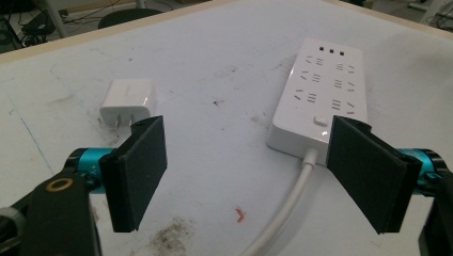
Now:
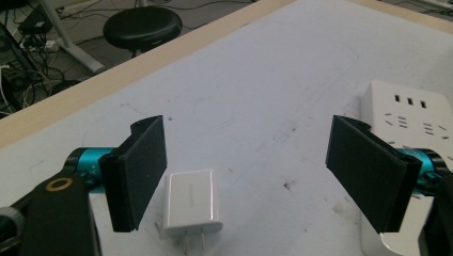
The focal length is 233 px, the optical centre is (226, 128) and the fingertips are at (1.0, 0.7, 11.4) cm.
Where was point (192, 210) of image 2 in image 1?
[126, 99]
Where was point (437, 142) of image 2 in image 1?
[343, 74]
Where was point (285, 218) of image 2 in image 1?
[208, 121]
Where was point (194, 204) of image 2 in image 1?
[129, 96]
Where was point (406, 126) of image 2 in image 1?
[321, 64]
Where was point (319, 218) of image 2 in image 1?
[237, 123]
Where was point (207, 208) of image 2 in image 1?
[139, 99]
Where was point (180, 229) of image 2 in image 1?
[114, 113]
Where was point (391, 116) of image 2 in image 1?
[311, 58]
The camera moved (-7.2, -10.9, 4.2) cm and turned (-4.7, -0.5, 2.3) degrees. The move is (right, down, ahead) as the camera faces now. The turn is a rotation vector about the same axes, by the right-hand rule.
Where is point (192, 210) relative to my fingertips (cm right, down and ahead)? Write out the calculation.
In image 1: (126, 99)
Lens distortion: small
Without the rotation = (126, 99) rotated by (4.7, 0.5, -2.3) degrees = (126, 84)
Disparity in y = 84 - 210 = -126 px
Pixels from centre = 84 - 128 = -44 px
Depth = (focal length × move down - pixels from centre × move ahead) / disparity = (233 × (-10.9) - (-44) × 4.2) / (-126) = (-2539.7 - (-184.8)) / (-126) = -2354.9 / (-126) = 18.7 cm
Right of the camera = (x - centre x) × depth / focal length = (192 - 226) × 18.7 / 233 = -2.7 cm
Down from the camera = (y - centre y) × depth / focal length = (210 - 128) × 18.7 / 233 = 6.6 cm
Offset = (right, down, depth) - fingertips = (-2.7, 6.6, 18.7) - (1.0, 0.7, 11.4) = (-3.7, 5.9, 7.3) cm
If I closed now, would that point be between the fingertips? no
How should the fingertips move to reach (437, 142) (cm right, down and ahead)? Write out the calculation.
In image 1: (343, 74)
Lens distortion: small
Without the rotation = (343, 74) rotated by (4.7, 0.5, -2.3) degrees = (346, 48)
Disparity in y = 48 - 142 = -94 px
Pixels from centre = 48 - 128 = -80 px
Depth = (focal length × move down - pixels from centre × move ahead) / disparity = (233 × (-10.9) - (-80) × 4.2) / (-94) = (-2539.7 - (-336)) / (-94) = -2203.7 / (-94) = 23.4 cm
Right of the camera ≈ 21.4 cm
Down from the camera ≈ 1.5 cm
Offset = (right, down, depth) - fingertips = (21.4, 1.5, 23.4) - (1.0, 0.7, 11.4) = (20.4, 0.8, 12.0) cm
If I closed now, would that point be between the fingertips? no
